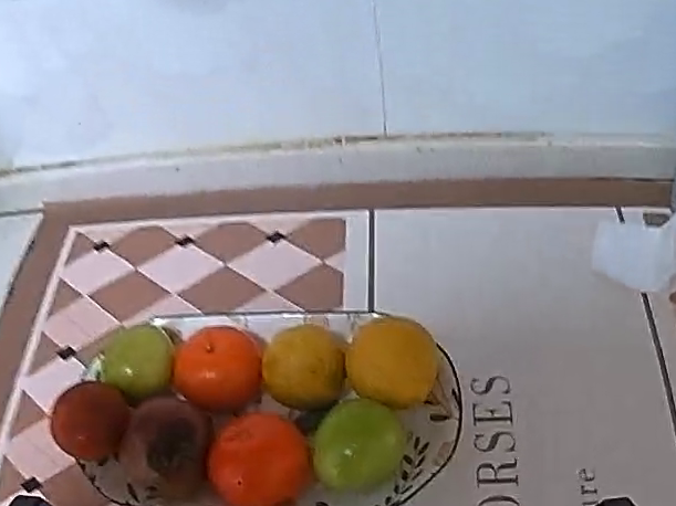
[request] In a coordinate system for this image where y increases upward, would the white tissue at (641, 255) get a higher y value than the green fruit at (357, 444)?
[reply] Yes.
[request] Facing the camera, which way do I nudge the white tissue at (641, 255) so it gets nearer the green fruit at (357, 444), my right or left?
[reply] Right.
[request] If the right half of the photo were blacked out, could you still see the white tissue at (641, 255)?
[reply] No.
